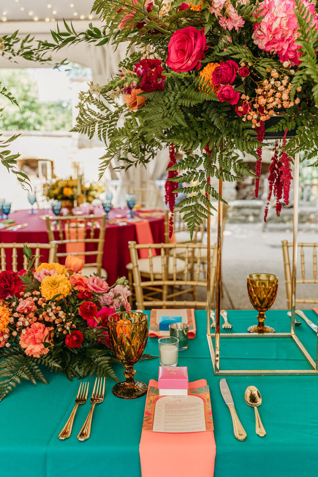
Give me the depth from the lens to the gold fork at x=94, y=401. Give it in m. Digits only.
1.28

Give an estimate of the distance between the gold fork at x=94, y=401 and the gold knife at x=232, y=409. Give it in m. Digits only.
0.28

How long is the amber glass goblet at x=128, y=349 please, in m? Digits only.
0.18

